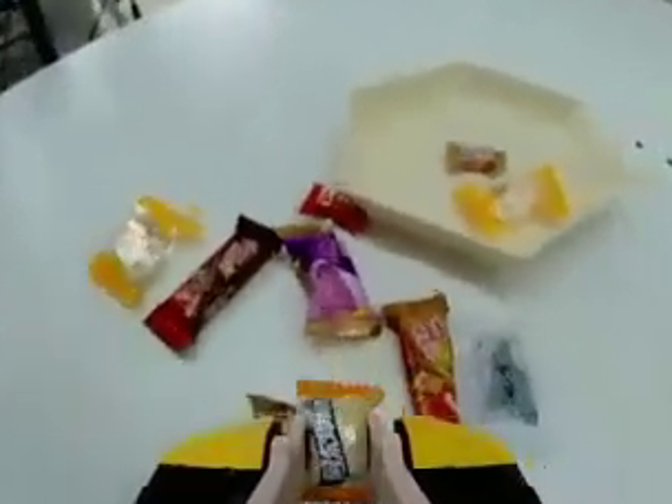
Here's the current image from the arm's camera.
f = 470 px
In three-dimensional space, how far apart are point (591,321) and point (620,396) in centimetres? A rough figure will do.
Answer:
Around 4 cm.
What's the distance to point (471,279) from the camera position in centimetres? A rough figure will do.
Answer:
Looks like 18 cm.
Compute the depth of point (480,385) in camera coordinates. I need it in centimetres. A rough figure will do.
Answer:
I'd say 16 cm.
